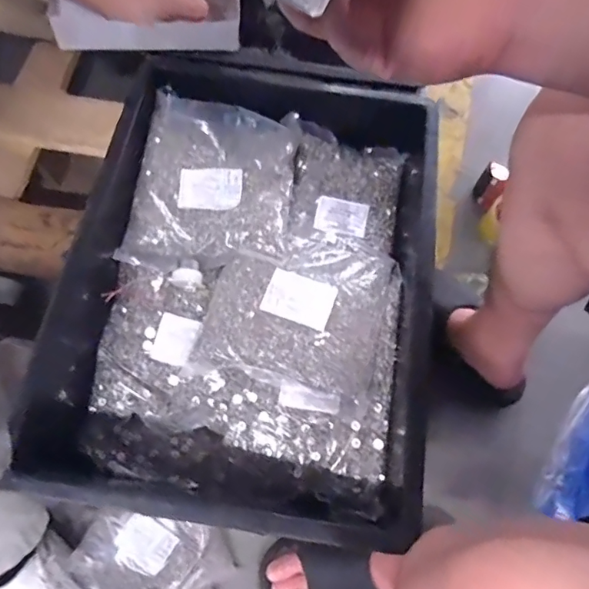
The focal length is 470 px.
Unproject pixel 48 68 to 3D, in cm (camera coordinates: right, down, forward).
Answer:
(-39.3, -36.2, 75.6)

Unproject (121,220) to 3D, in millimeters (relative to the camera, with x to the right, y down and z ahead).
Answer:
(-190, -81, 519)

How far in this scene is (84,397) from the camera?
0.502 metres

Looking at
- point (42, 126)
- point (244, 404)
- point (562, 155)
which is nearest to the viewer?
point (562, 155)

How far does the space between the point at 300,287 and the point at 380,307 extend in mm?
88

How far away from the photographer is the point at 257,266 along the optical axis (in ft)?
1.662

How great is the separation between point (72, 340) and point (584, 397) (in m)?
0.704

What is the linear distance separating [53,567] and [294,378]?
384mm

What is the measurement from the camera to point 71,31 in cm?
52.3

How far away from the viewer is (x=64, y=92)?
2.397ft

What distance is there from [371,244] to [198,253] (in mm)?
198

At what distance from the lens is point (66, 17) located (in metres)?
0.515

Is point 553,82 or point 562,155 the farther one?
point 562,155

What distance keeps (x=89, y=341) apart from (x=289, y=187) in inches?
11.13

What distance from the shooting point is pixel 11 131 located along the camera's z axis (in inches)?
28.22

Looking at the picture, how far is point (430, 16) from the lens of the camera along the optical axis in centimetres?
22.8

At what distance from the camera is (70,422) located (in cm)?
49.1

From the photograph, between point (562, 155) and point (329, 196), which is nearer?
point (562, 155)

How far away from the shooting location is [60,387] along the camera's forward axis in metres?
0.498

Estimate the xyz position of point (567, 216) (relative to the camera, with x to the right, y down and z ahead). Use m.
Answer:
(0.205, -0.059, 0.355)

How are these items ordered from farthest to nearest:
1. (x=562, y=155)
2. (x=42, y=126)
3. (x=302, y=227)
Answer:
(x=42, y=126) → (x=302, y=227) → (x=562, y=155)

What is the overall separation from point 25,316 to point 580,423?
84.3cm

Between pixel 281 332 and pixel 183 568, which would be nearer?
pixel 281 332
